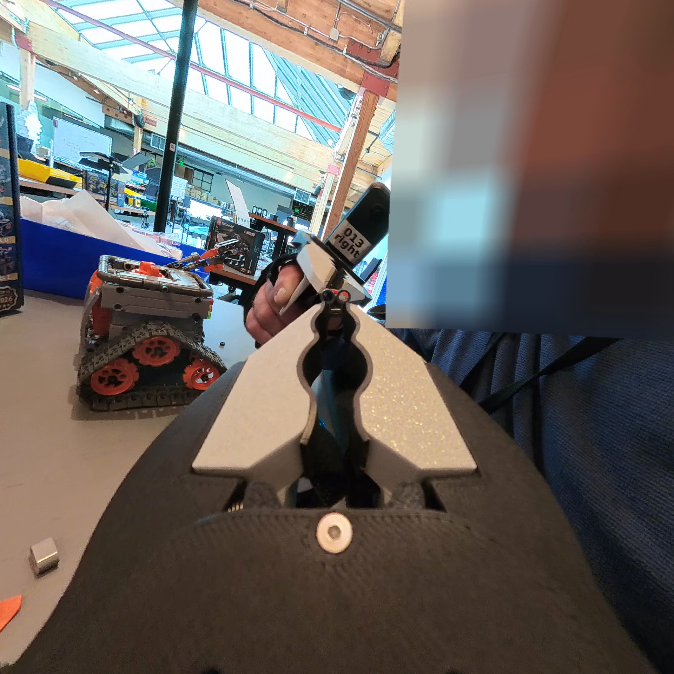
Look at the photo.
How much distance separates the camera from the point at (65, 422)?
231 mm
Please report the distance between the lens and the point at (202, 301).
295 mm
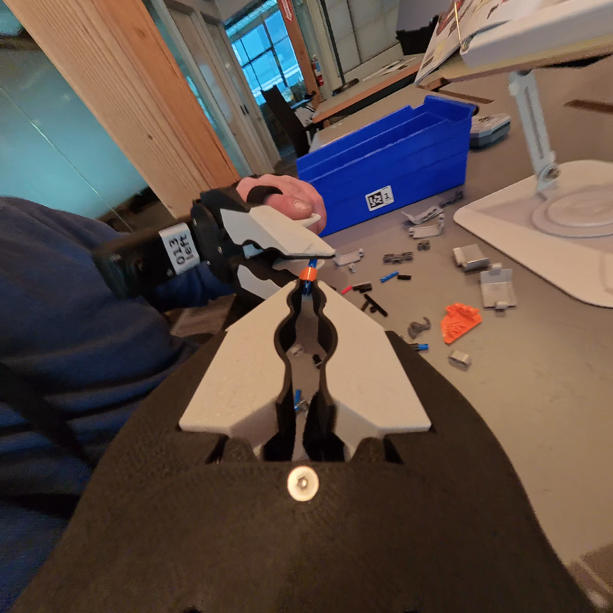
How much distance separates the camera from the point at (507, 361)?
201 mm
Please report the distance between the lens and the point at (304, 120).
3082 mm
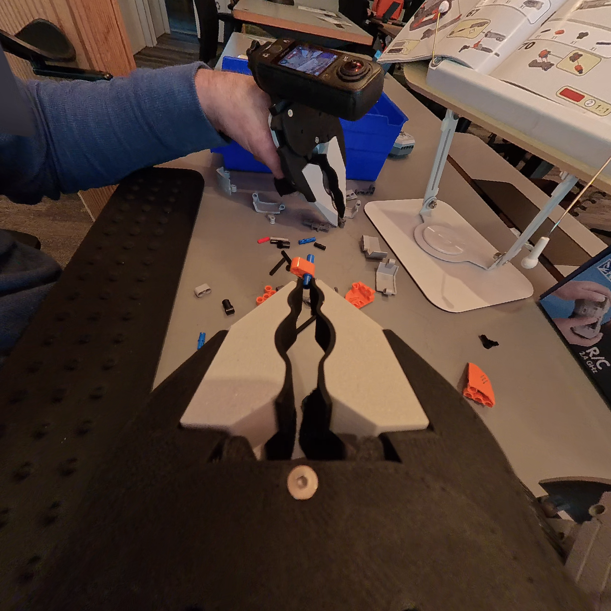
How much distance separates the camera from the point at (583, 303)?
278 mm
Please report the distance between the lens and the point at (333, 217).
349 mm
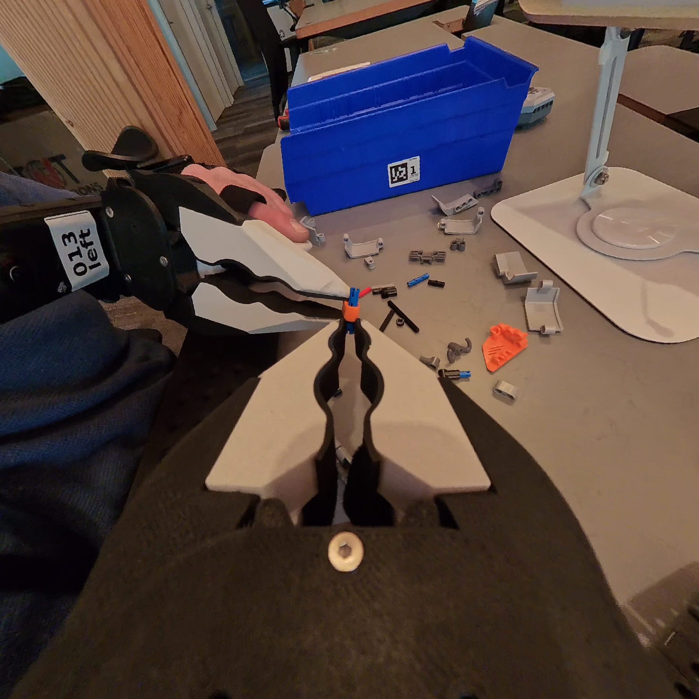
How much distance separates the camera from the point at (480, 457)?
70 mm
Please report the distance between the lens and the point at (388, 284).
302 mm
